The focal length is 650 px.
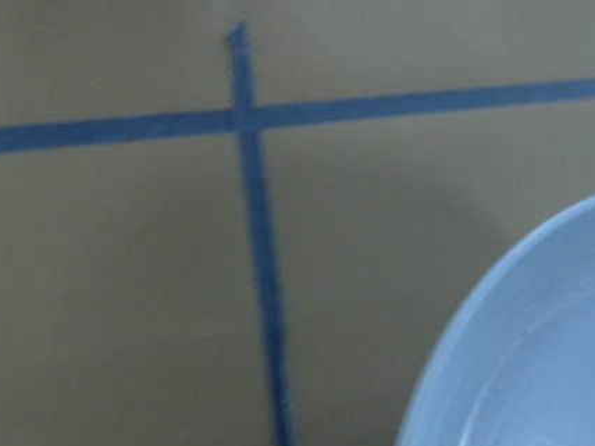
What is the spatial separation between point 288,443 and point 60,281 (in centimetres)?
10.4

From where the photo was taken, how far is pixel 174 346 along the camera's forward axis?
24.6 cm

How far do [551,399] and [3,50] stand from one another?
228mm

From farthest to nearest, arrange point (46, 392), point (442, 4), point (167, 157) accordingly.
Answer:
point (442, 4) > point (167, 157) > point (46, 392)

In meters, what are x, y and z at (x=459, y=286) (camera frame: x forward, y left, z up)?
(0.278, -0.070, -0.028)

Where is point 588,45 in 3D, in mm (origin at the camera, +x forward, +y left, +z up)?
(316, -146, 89)

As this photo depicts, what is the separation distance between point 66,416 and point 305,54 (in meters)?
0.170

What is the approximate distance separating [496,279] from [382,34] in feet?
0.506

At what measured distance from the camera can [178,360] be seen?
24.5cm

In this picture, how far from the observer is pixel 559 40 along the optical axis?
31.3cm

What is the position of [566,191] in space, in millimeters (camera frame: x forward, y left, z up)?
(298, -127, 15)

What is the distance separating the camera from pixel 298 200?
0.267 metres

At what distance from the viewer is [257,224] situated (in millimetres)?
261

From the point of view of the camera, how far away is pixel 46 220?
0.794 ft

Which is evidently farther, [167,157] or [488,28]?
[488,28]

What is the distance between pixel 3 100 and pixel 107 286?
0.258 ft

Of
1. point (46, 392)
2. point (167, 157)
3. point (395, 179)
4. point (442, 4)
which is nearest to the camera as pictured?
point (46, 392)

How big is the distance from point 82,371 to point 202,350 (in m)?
0.043

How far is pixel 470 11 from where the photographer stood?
0.303 metres

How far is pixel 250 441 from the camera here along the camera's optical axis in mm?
246

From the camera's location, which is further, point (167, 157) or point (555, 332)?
point (167, 157)

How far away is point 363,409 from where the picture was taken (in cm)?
25.7

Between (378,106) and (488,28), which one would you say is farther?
(488,28)
